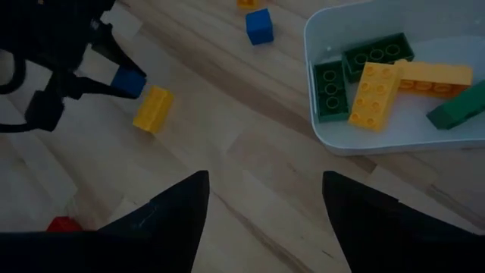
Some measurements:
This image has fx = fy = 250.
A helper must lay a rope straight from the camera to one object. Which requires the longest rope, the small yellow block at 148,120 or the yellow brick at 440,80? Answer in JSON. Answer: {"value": "the small yellow block"}
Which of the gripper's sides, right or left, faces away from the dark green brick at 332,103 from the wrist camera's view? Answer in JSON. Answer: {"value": "left"}
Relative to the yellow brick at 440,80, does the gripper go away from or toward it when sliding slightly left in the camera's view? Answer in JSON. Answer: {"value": "away from"}
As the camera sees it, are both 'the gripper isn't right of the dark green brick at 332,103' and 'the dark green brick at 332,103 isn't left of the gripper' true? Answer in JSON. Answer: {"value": "yes"}
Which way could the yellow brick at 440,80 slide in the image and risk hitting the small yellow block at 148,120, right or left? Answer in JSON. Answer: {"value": "left"}
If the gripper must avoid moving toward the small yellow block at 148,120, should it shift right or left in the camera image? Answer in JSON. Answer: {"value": "right"}
